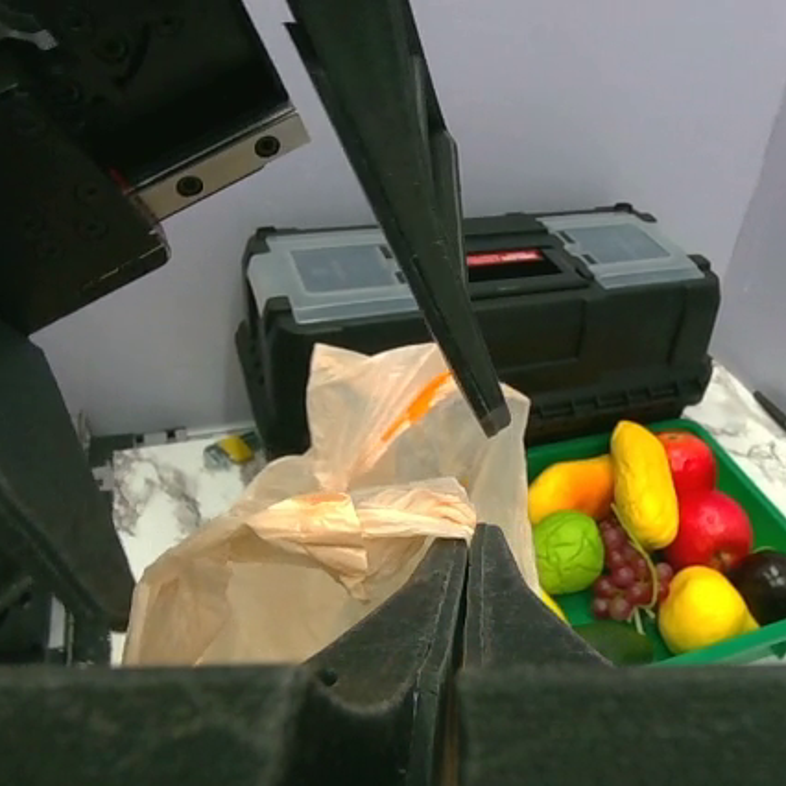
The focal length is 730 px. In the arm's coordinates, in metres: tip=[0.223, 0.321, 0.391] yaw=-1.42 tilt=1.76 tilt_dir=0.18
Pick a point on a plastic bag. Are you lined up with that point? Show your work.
Plastic bag: at (327, 534)
Spot straight below the gripper: below the picture
Error right in the picture ≈ -0.027 m
Error up in the picture ≈ -0.007 m, ignoring height (the point only appears above the landing spot because of the viewpoint)
Picture right, in the arm's axes = (cos(yaw), sin(yaw)) = (cos(-1.42), sin(-1.42)) = (0.150, -0.989)
Picture up, in the arm's axes = (-sin(yaw), cos(yaw)) = (0.989, 0.150)
Move = error right · picture right + error up · picture up = -0.027 · (0.150, -0.989) + (-0.007) · (0.989, 0.150) = (-0.011, 0.026) m
Target = tip + move = (0.223, 0.321) + (-0.011, 0.026) = (0.212, 0.347) m
Length of the move = √((-0.011)² + 0.026²) = 0.028 m
Lined up (within 0.02 m)? 0.028 ≥ 0.02, so no
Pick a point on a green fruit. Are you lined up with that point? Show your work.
Green fruit: at (569, 552)
Spot straight below the gripper: below the picture
Error right in the picture ≈ 0.102 m
Error up in the picture ≈ 0.292 m
Picture right, in the arm's axes = (cos(yaw), sin(yaw)) = (cos(-1.42), sin(-1.42)) = (0.150, -0.989)
Picture up, in the arm's axes = (-sin(yaw), cos(yaw)) = (0.989, 0.150)
Move = error right · picture right + error up · picture up = 0.102 · (0.150, -0.989) + 0.292 · (0.989, 0.150) = (0.304, -0.057) m
Target = tip + move = (0.223, 0.321) + (0.304, -0.057) = (0.527, 0.264) m
Length of the move = √(0.304² + (-0.057)²) = 0.309 m
Lined up (within 0.02 m)? 0.309 ≥ 0.02, so no
